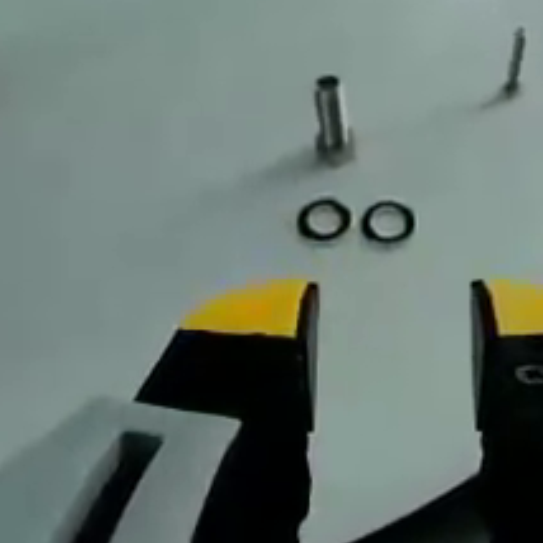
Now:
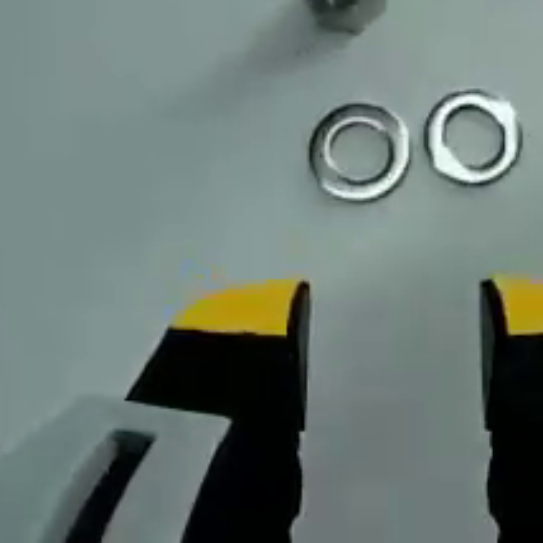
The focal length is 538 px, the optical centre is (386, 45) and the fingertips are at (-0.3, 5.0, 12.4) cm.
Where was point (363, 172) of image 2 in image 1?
[323, 232]
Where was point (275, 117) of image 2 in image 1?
[275, 203]
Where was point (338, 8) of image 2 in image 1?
[331, 150]
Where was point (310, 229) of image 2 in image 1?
[287, 261]
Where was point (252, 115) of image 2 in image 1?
[259, 203]
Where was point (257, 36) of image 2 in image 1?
[276, 162]
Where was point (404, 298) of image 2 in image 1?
[346, 305]
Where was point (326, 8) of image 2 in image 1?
[325, 150]
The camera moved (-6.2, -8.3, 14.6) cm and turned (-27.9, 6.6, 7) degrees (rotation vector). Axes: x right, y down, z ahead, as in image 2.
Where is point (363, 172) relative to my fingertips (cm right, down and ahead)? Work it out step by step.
In image 1: (323, 232)
Lens distortion: small
With the camera's turn undone = (323, 232) rotated by (27.9, -6.6, -7) degrees = (269, -26)
Shift in y = -26 - 172 = -198 px
Pixels from centre = -26 - 45 = -71 px
Depth = (focal length × move down - pixels from centre × move ahead) / shift = (538 × (-8.3) - (-71) × 14.6) / (-198) = (-4465.4 - (-1036.6)) / (-198) = -3428.8 / (-198) = 17.3 cm
Right of the camera = (x - centre x) × depth / focal length = (363 - 386) × 17.3 / 538 = -0.7 cm
Down from the camera = (y - centre y) × depth / focal length = (172 - 45) × 17.3 / 538 = 4.1 cm
From the fingertips = (right, down, depth) - fingertips = (-0.7, 4.1, 17.3) - (-0.3, 5.0, 12.4) = (-0.4, -0.9, 4.9) cm
Between the fingers? no
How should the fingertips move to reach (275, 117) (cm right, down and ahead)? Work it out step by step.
In image 1: (275, 203)
Lens distortion: small
With the camera's turn undone = (275, 203) rotated by (27.9, -6.6, -7) degrees = (216, -47)
Shift in y = -47 - 117 = -164 px
Pixels from centre = -47 - 45 = -92 px
Depth = (focal length × move down - pixels from centre × move ahead) / shift = (538 × (-8.3) - (-92) × 14.6) / (-164) = (-4465.4 - (-1343.2)) / (-164) = -3122.2 / (-164) = 19.0 cm
Right of the camera = (x - centre x) × depth / focal length = (275 - 386) × 19.0 / 538 = -3.9 cm
Down from the camera = (y - centre y) × depth / focal length = (117 - 45) × 19.0 / 538 = 2.5 cm
From the fingertips = (right, down, depth) - fingertips = (-3.9, 2.5, 19.0) - (-0.3, 5.0, 12.4) = (-3.6, -2.5, 6.6) cm
Between the fingers? no
